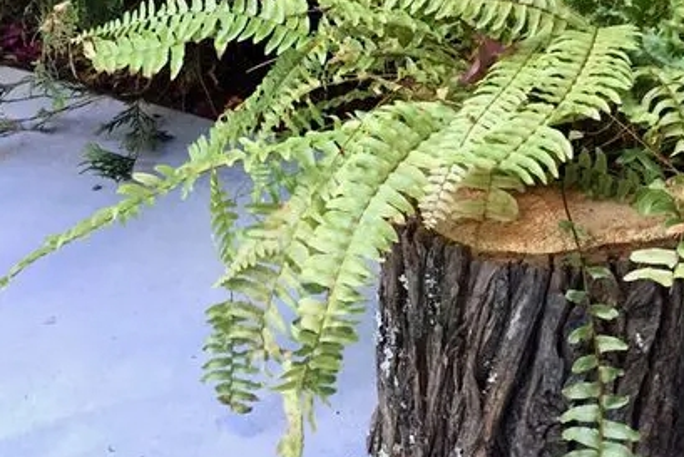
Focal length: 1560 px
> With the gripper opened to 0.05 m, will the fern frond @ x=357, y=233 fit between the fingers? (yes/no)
no
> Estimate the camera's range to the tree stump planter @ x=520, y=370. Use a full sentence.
Along the camera's viewing axis, the tree stump planter @ x=520, y=370 is 1.207 m out.
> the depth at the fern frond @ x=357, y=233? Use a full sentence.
The camera sees the fern frond @ x=357, y=233 at a depth of 1.065 m.
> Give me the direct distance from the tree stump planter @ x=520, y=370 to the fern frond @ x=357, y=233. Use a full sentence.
The real-world distance between the tree stump planter @ x=520, y=370 and the fern frond @ x=357, y=233 is approximately 0.222 m.
